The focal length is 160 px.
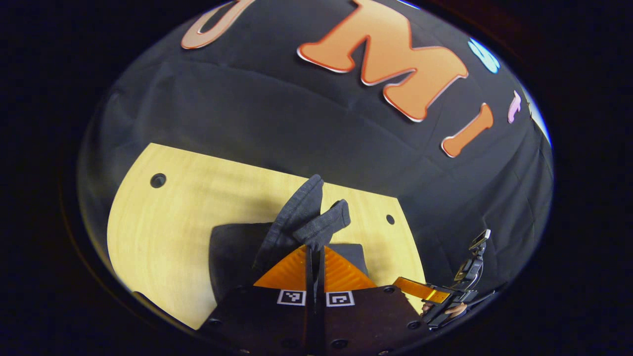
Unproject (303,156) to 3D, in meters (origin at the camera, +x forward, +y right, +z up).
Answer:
(0.505, -0.042, 0.086)

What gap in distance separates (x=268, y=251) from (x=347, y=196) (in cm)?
52.8

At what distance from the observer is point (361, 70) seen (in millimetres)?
267

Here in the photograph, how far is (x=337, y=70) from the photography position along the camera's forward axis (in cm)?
27.0

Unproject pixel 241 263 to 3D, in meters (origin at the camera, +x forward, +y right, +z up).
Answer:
(0.257, -0.155, -0.195)

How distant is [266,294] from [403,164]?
63.9 centimetres

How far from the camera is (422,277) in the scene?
19.13 inches

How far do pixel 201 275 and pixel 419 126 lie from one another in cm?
73.5

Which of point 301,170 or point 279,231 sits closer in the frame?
point 279,231

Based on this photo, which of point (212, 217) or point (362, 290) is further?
point (212, 217)

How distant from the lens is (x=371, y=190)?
0.71 metres

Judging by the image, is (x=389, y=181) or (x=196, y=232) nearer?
(x=196, y=232)

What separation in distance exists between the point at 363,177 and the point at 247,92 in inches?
21.10

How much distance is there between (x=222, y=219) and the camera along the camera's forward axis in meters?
0.33

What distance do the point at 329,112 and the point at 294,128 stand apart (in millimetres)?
105

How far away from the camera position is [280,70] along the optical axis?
262 mm

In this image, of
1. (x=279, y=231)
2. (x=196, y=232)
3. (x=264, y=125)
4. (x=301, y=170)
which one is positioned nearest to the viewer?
(x=279, y=231)

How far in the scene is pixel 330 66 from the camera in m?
0.26

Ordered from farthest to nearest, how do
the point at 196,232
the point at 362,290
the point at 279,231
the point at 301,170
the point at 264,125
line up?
the point at 301,170, the point at 264,125, the point at 196,232, the point at 279,231, the point at 362,290

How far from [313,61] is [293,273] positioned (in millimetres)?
398

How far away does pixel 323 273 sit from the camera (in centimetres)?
9.3

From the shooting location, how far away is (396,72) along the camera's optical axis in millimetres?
257

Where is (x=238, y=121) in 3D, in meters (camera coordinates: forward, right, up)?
(0.365, -0.211, 0.182)
